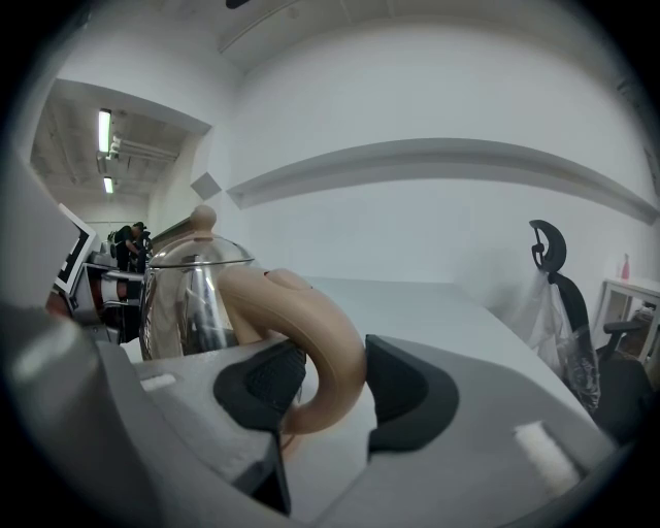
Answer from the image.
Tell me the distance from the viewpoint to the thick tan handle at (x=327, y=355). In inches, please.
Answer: Approximately 3.5 inches.
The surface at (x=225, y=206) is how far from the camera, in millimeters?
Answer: 1134 millimeters from the camera.
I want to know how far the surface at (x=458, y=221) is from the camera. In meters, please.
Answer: About 0.676 meters from the camera.
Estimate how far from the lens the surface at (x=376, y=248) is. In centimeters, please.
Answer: About 86.8 centimeters from the camera.
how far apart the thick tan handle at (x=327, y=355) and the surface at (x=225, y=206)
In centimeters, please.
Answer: Somewhere around 148.9 centimeters.
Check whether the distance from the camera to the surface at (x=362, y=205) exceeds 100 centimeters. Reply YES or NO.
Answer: NO.
